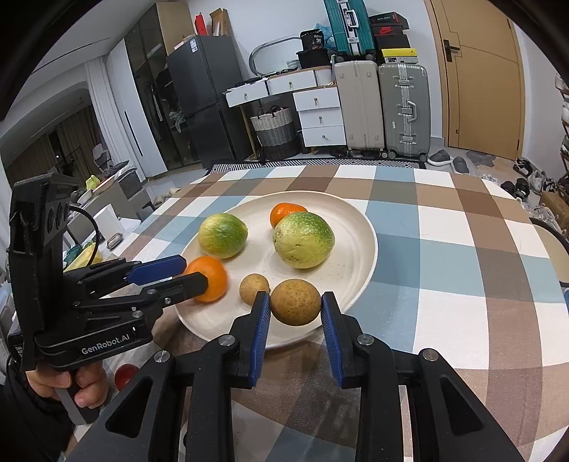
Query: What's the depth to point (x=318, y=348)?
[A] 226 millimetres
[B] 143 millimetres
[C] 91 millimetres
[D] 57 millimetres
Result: B
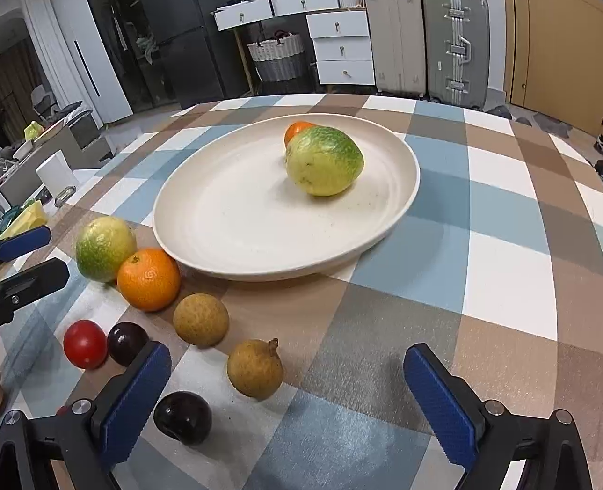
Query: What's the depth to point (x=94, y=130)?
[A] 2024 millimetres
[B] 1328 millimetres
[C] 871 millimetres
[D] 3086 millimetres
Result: B
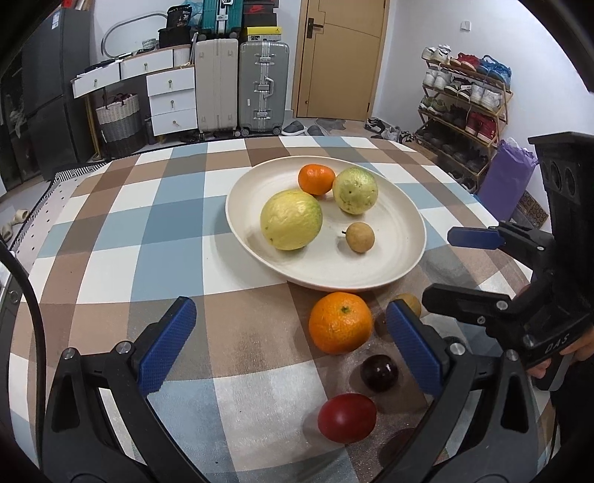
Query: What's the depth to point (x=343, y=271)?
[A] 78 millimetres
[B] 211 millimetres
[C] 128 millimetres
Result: B
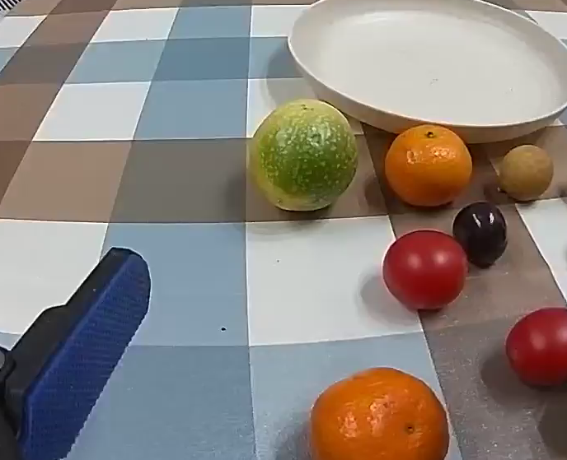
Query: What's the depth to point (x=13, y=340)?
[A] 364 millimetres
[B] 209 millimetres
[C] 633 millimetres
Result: B
